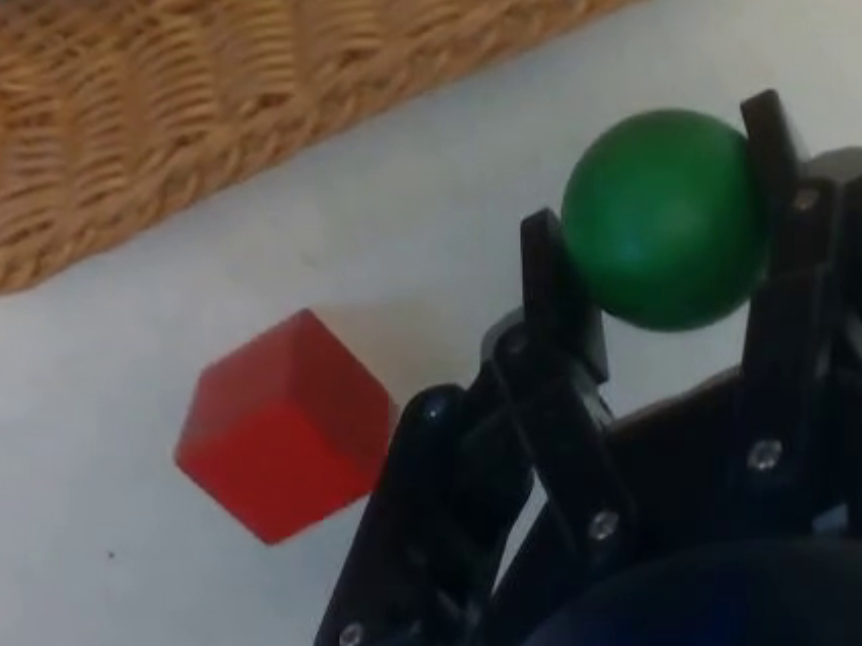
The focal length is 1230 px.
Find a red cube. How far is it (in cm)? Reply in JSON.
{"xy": [285, 437], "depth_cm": 39.5}
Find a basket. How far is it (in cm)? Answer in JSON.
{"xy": [267, 7], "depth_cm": 33.4}
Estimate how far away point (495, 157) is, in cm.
38.9
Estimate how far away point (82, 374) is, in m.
0.443
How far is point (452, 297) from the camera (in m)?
0.421
